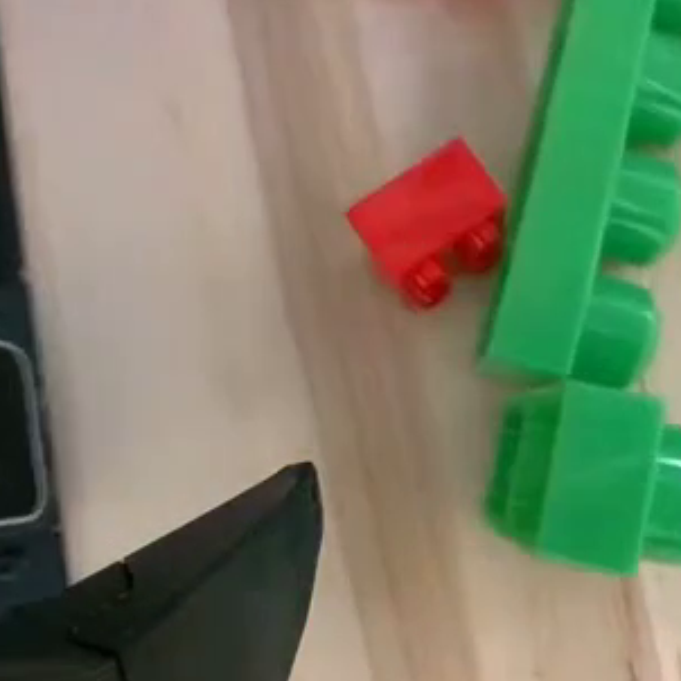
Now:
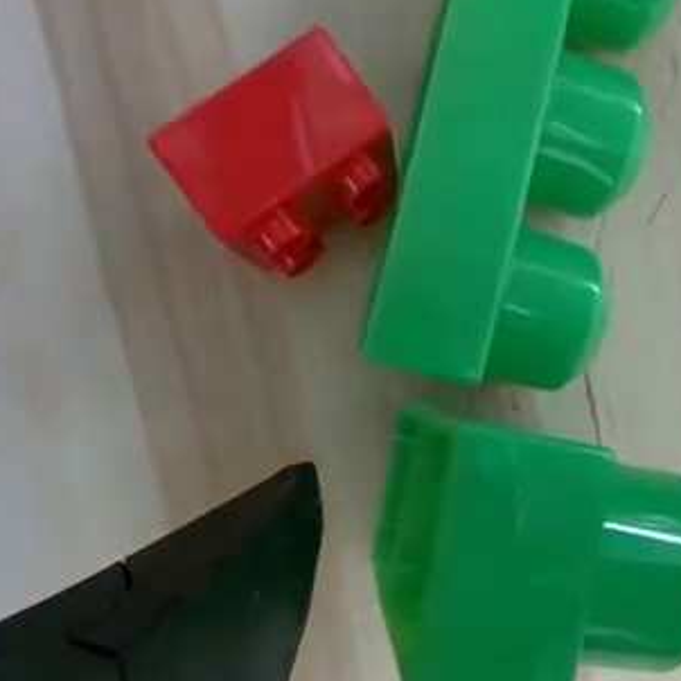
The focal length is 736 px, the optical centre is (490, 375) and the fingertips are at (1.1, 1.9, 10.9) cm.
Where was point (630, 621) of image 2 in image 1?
[676, 525]
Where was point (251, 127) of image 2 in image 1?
[413, 204]
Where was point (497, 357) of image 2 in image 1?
[579, 362]
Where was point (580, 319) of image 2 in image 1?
[639, 337]
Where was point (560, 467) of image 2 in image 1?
[629, 414]
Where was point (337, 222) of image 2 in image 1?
[460, 271]
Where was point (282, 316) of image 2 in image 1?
[417, 339]
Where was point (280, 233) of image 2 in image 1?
[430, 276]
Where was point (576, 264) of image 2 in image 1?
[636, 299]
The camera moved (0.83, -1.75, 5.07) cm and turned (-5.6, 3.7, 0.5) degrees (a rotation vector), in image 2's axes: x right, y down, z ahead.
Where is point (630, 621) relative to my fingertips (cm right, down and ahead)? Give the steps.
Same point in image 1: (676, 525)
Lens distortion: small
Without the rotation = (676, 525) rotated by (5.6, -3.7, -0.5) degrees = (625, 448)
Shift in y = 448 - 621 = -173 px
Pixels from centre = 448 - 375 = 73 px
Depth = (focal length * move down - pixels from centre * move ahead) / shift = (736 * (-1.75) - 73 * 5.07) / (-173) = (-1288 - 370.11) / (-173) = -1658.11 / (-173) = 9.6 cm
Right of the camera = (x - centre x) * depth / focal length = (630 - 490) * 9.6 / 736 = 1.8 cm
Down from the camera = (y - centre y) * depth / focal length = (621 - 375) * 9.6 / 736 = 3.2 cm
Offset = (right, down, depth) - fingertips = (1.8, 3.2, 9.6) - (1.1, 1.9, 10.9) = (0.7, 1.3, -1.3) cm
Between the fingers? yes
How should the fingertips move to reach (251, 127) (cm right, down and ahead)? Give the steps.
Same point in image 1: (413, 204)
Lens distortion: small
Without the rotation = (413, 204) rotated by (5.6, -3.7, -0.5) degrees = (360, 125)
Shift in x = 360 - 251 = 109 px
Pixels from centre = 360 - 490 = -130 px
Depth = (focal length * move right - pixels from centre * move ahead) / shift = (736 * 0.83 - (-130) * 5.07) / 109 = (610.88 - (-659.1)) / 109 = 1269.98 / 109 = 11.7 cm
Right of the camera = (x - centre x) * depth / focal length = (251 - 490) * 11.7 / 736 = -3.8 cm
Down from the camera = (y - centre y) * depth / focal length = (127 - 375) * 11.7 / 736 = -3.9 cm
Offset = (right, down, depth) - fingertips = (-3.8, -3.9, 11.7) - (1.1, 1.9, 10.9) = (-4.9, -5.8, 0.8) cm
Between the fingers? no
